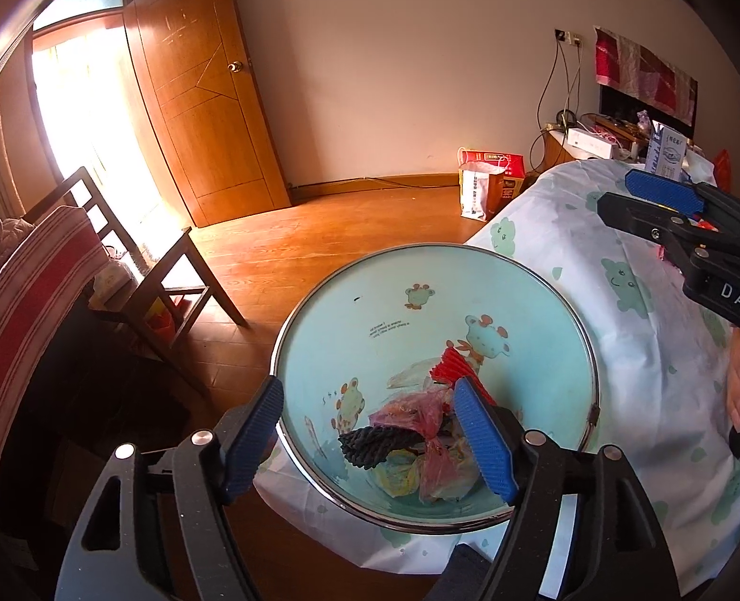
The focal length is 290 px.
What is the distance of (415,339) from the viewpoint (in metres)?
0.324

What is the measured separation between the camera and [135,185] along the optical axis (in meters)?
2.209

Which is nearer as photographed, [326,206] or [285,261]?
[285,261]

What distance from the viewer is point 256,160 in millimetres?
1504

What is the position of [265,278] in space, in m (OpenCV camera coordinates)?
(-0.480, -0.101, 1.282)

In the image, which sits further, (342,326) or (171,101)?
(171,101)

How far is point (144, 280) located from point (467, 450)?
2.785ft

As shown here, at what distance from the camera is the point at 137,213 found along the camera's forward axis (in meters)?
2.399

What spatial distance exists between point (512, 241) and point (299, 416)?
0.277 meters

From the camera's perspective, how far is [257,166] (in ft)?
5.016

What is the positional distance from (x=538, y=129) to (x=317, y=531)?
76.55 inches

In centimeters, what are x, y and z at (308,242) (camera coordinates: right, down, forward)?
(-30.4, -29.1, 142.1)

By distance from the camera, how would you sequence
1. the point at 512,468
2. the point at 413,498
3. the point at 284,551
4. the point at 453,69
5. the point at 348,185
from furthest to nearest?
the point at 348,185 → the point at 453,69 → the point at 284,551 → the point at 413,498 → the point at 512,468

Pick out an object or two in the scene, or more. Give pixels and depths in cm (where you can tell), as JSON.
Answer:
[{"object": "red gift bag", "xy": [491, 184], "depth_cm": 121.8}, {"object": "wooden chair", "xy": [145, 279], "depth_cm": 64.2}, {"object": "light blue bin", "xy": [510, 298], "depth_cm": 23.9}, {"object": "red foam net", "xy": [456, 371]}, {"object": "pink plastic bag", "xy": [416, 411], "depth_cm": 26.3}, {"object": "black foam net", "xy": [378, 442]}]

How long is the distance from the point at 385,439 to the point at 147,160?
227.0 centimetres

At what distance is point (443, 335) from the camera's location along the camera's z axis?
0.319m

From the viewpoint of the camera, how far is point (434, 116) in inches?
53.84

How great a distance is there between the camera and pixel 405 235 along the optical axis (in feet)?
4.383
